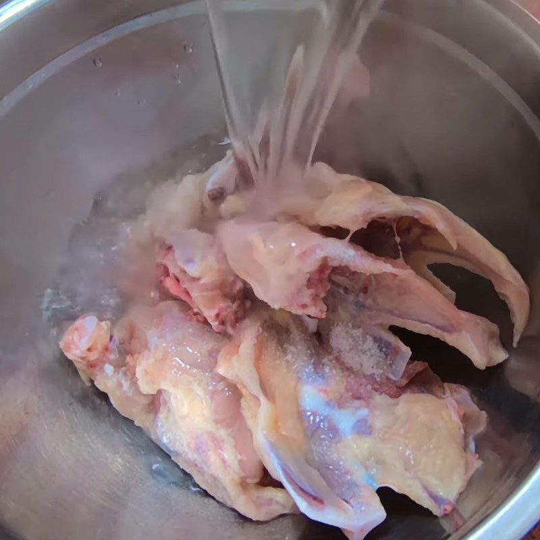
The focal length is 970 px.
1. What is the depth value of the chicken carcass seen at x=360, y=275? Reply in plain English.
44.9 cm from the camera.
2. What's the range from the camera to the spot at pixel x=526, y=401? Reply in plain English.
Looks like 41.7 cm.
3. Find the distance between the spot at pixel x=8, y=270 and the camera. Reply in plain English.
Maybe 45.8 cm.
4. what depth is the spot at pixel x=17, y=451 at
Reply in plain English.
44.3 cm, roughly.
